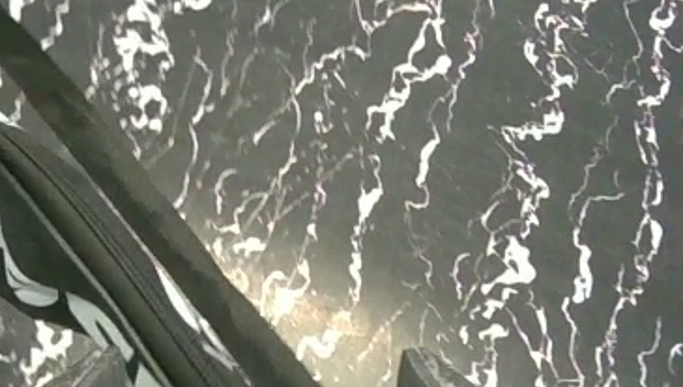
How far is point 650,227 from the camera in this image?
68.7 centimetres

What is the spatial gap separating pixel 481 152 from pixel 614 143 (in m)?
0.12

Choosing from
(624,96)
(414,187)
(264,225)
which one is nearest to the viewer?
(264,225)

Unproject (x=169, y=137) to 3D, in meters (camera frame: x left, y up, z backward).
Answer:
(0.134, 0.043, -0.621)

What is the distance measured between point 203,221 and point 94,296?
35.6 cm

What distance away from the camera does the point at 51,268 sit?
0.796 ft

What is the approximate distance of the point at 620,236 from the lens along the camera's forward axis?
675 millimetres

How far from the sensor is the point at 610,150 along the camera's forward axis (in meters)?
0.72

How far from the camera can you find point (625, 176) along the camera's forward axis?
0.71 m

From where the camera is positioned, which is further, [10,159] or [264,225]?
[264,225]

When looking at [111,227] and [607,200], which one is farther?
[607,200]

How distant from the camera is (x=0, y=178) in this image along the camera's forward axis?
233 millimetres

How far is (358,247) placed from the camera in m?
0.61

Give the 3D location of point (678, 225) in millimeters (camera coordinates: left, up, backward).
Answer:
(-277, -28, -695)

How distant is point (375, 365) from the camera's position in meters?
0.57

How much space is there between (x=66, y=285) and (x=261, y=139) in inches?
15.89

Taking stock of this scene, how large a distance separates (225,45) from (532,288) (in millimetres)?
315

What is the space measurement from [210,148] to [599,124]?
0.34 m

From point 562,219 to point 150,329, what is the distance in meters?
0.50

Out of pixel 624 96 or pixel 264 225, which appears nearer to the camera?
pixel 264 225

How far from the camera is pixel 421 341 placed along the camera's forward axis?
0.58 m

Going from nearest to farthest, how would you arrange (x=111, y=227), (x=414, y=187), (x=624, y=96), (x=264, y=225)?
(x=111, y=227) < (x=264, y=225) < (x=414, y=187) < (x=624, y=96)

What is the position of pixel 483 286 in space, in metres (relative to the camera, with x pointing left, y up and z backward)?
(-0.106, -0.072, -0.619)
